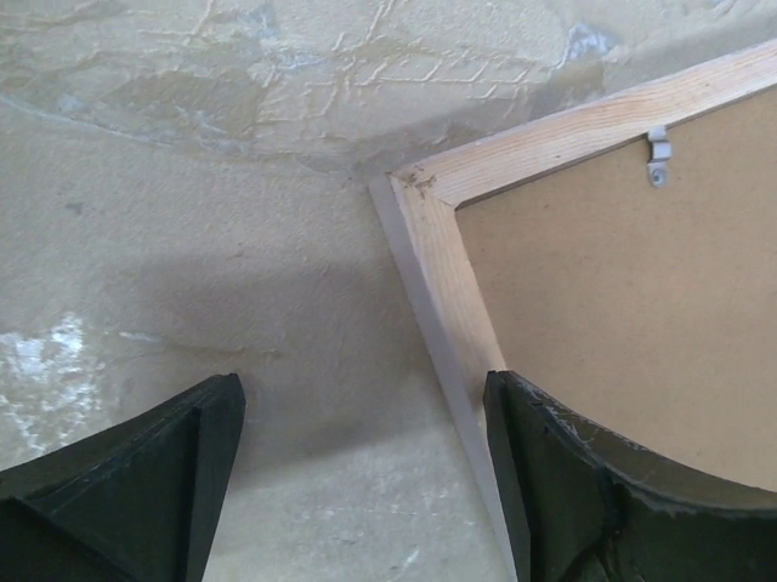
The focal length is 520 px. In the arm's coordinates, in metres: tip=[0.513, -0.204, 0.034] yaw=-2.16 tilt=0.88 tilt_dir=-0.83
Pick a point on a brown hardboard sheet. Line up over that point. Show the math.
Brown hardboard sheet: pixel (692, 297)
Spot straight below the gripper: (351, 376)
Error right in the picture ≈ 0.136 m
Error up in the picture ≈ 0.026 m
Picture right, in the arm's axes = (cos(yaw), sin(yaw)) = (cos(-2.16), sin(-2.16)) = (-0.556, -0.831)
Picture up, in the arm's axes = (-sin(yaw), cos(yaw)) = (0.831, -0.556)
Move = error right × picture right + error up × picture up = 0.136 × (-0.556, -0.831) + 0.026 × (0.831, -0.556) = (-0.054, -0.127) m
New position = tip + move = (0.513, -0.204) + (-0.054, -0.127) = (0.459, -0.331) m
Length of the move = √((-0.054)² + (-0.127)²) = 0.138 m
Lined up to begin with (within 0.02 m)? 0.138 ≥ 0.02, so no
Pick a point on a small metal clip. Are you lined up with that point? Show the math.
Small metal clip: pixel (657, 133)
Spot straight below the gripper: (351, 376)
Error right in the picture ≈ 0.111 m
Error up in the picture ≈ 0.085 m
Picture right, in the arm's axes = (cos(yaw), sin(yaw)) = (cos(-2.16), sin(-2.16)) = (-0.556, -0.831)
Picture up, in the arm's axes = (-sin(yaw), cos(yaw)) = (0.831, -0.556)
Move = error right × picture right + error up × picture up = 0.111 × (-0.556, -0.831) + 0.085 × (0.831, -0.556) = (0.009, -0.140) m
New position = tip + move = (0.513, -0.204) + (0.009, -0.140) = (0.522, -0.344) m
Length of the move = √(0.009² + (-0.140)²) = 0.140 m
Lined up (within 0.02 m)? 0.140 ≥ 0.02, so no
